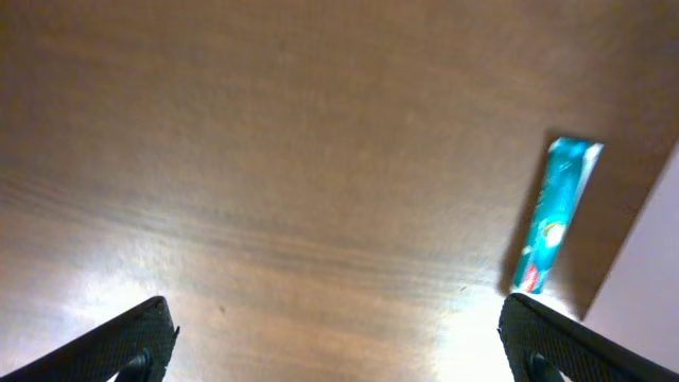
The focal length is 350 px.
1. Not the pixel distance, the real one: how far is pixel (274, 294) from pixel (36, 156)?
Approximately 239 mm
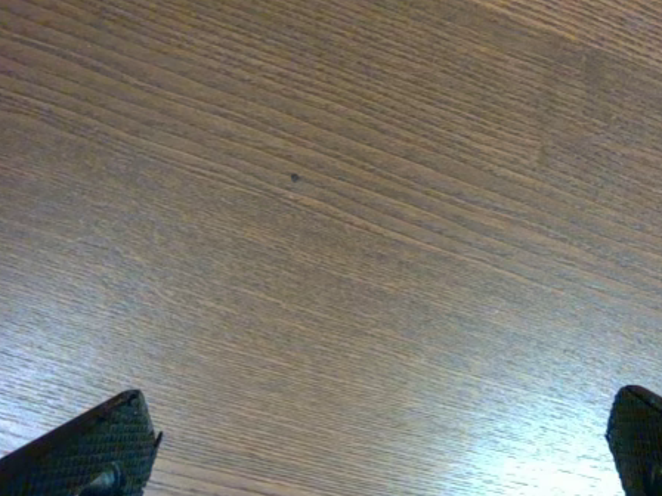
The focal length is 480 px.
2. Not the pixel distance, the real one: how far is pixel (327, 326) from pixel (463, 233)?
Approximately 77 mm
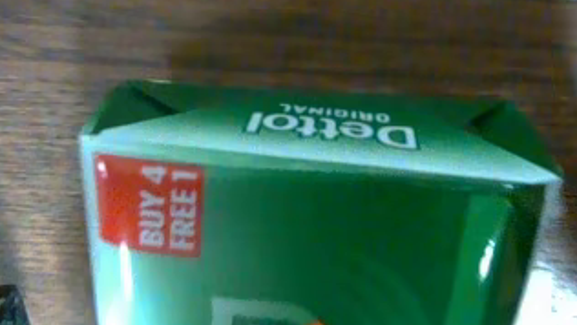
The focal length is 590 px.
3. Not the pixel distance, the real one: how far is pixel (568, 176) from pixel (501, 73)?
Approximately 21 mm
